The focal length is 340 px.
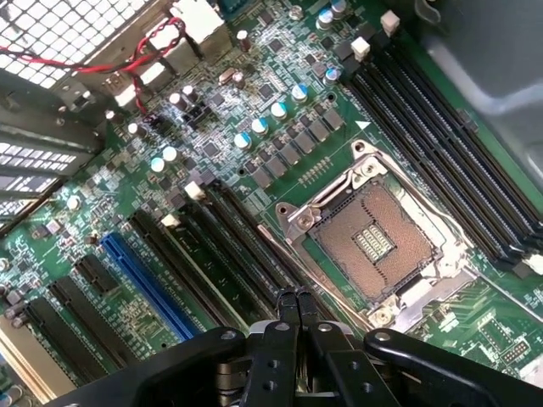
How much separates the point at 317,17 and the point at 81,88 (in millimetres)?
132

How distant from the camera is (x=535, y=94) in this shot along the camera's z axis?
0.493 ft

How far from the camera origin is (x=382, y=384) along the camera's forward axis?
7.6 centimetres

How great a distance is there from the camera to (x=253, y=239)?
192mm

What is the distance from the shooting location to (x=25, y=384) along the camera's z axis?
0.655 ft

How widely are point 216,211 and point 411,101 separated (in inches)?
4.90

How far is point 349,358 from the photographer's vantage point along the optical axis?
0.088 metres

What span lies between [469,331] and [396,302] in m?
0.047

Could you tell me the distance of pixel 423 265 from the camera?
188 mm

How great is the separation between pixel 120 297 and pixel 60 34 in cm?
14.0

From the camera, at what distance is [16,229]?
199mm

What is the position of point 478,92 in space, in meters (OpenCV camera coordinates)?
(0.113, -0.062, 0.180)

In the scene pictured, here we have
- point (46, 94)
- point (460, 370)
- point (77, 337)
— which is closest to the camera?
point (460, 370)

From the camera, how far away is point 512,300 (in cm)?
19.0

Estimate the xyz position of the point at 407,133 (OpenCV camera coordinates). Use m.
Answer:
(0.078, -0.042, 0.189)

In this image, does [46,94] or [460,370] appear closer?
[460,370]

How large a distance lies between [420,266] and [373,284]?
0.092 ft

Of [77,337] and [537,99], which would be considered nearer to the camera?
[537,99]

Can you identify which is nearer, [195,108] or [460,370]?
[460,370]

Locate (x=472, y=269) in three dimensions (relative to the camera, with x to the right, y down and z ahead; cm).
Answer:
(10.7, 3.3, 17.6)

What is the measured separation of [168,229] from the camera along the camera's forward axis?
16.4 centimetres

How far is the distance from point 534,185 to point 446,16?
104mm

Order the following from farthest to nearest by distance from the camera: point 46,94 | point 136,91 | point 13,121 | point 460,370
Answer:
point 136,91 → point 46,94 → point 13,121 → point 460,370
